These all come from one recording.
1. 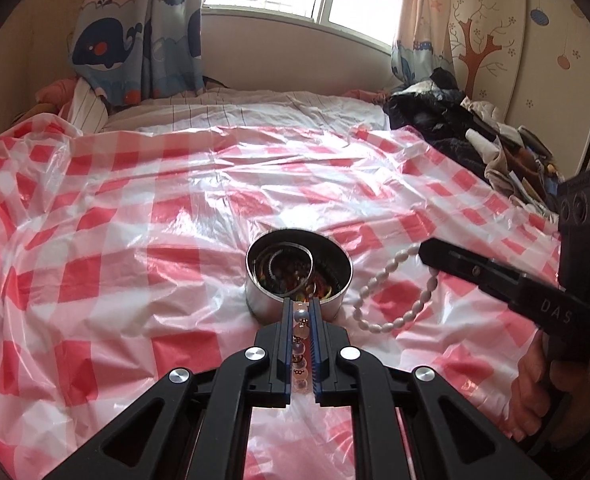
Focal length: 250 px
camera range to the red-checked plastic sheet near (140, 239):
230 mm
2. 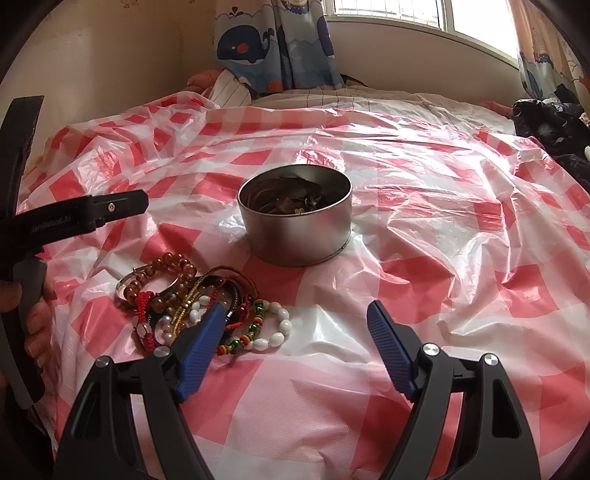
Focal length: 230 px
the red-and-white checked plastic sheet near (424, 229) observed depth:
182 mm
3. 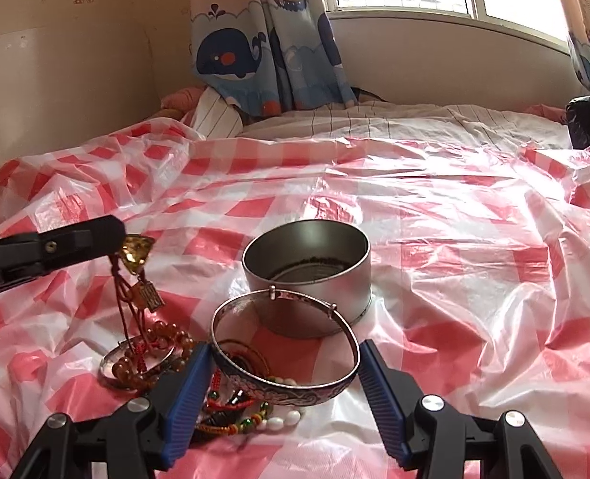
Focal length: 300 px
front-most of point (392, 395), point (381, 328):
point (392, 395)
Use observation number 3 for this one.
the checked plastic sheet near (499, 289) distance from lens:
197 mm
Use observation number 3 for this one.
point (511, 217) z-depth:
284 mm
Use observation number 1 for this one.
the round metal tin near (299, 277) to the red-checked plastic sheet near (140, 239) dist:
177 mm
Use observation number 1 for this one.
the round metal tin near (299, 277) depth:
231 mm
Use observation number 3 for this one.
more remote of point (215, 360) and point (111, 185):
point (111, 185)
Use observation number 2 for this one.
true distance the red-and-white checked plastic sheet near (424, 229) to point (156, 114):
680 mm
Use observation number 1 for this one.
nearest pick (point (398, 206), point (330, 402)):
point (330, 402)
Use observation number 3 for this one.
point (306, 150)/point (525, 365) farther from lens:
point (306, 150)
